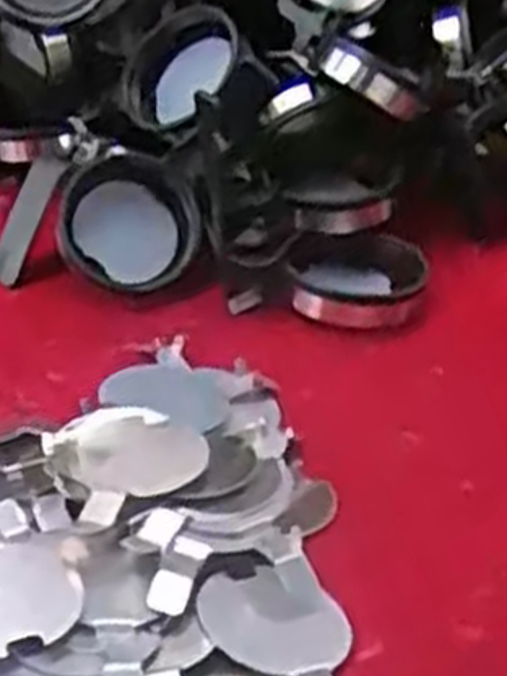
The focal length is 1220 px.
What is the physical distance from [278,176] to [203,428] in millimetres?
173

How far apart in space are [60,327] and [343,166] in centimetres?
17.3

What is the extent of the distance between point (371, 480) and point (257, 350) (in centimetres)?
9.6

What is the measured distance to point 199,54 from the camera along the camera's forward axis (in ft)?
2.218

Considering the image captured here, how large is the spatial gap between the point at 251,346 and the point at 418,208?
0.128 m

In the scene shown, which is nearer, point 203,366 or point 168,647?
point 168,647

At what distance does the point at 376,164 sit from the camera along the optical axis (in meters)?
0.649

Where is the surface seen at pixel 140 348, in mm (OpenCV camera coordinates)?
(-54, 5, 579)

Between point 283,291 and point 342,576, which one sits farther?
point 283,291

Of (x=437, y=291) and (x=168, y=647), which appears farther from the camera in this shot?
(x=437, y=291)

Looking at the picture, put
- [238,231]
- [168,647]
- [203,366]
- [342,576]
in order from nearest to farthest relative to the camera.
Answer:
[168,647], [342,576], [203,366], [238,231]

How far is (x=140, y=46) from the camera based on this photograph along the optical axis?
0.693 metres

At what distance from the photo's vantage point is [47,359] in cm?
57.3

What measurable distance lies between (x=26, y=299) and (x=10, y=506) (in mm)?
167

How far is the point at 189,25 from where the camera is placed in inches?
26.92

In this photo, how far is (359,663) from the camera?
17.27 inches

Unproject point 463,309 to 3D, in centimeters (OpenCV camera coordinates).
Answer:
(10.2, -1.4, 61.3)

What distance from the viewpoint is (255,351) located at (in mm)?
585

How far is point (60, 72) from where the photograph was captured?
2.264 ft

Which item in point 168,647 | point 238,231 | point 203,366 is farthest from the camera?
point 238,231

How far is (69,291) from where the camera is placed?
617 millimetres

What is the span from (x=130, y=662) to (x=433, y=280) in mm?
282

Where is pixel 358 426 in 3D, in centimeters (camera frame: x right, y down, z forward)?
(4.6, 4.0, 55.0)
